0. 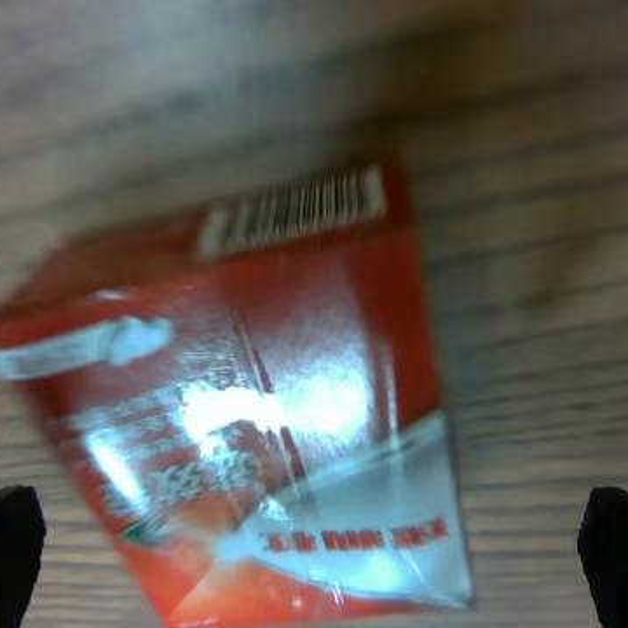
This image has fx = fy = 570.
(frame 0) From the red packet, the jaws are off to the right as seen in the photo.
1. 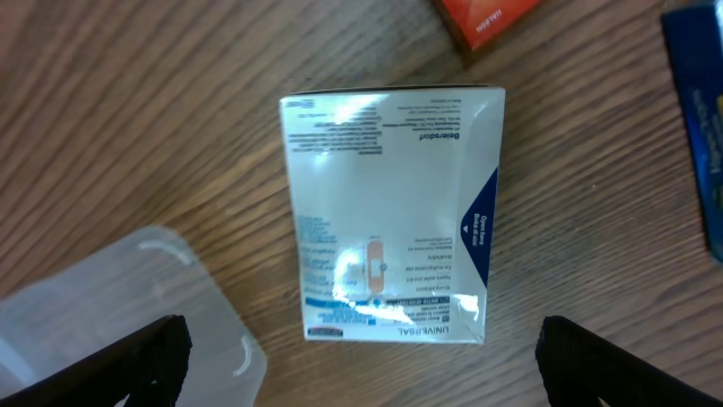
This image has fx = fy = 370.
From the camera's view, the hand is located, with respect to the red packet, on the left.
